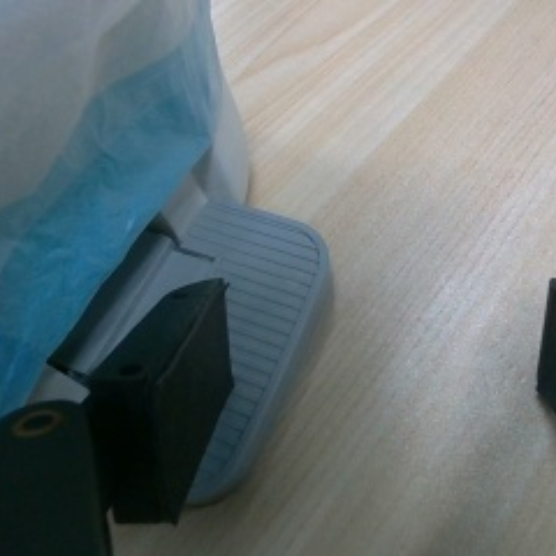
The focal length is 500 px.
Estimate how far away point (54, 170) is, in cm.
8.0
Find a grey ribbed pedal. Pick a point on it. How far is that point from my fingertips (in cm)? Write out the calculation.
Where the fingertips would meet: at (390, 311), depth: about 11.4 cm
Grey ribbed pedal: at (267, 249), depth: about 12.7 cm
Ahead = object depth - fingertip depth = 12.7 - 11.4 = 1.3 cm
Right of the fingertips: about -3.0 cm
Down from the fingertips: about -1.5 cm
Total distance = sqrt(ahead^2 + right^2 + down^2) = sqrt(1.3^2 + (-3.0)^2 + (-1.5)^2) = 3.6 cm
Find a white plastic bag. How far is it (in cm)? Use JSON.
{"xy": [38, 100], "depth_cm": 6.7}
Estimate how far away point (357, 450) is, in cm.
10.9
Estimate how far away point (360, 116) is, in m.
0.165
